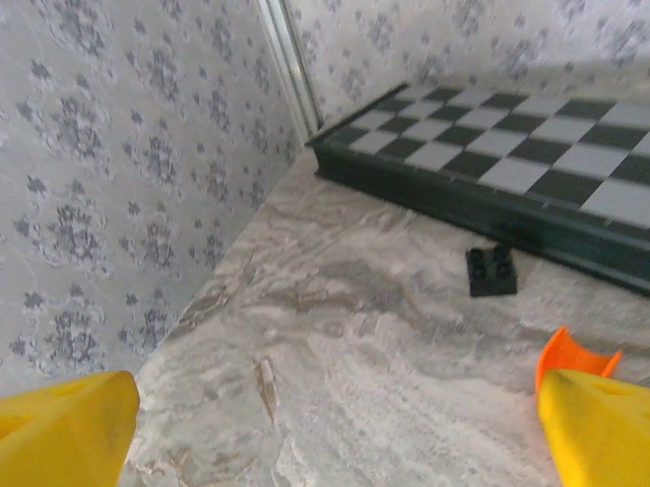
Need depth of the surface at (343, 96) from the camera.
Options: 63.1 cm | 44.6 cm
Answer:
63.1 cm
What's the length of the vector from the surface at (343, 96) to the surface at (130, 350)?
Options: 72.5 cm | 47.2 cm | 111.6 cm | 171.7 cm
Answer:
47.2 cm
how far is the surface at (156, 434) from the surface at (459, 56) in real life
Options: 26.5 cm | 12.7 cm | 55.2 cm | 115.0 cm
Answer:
55.2 cm
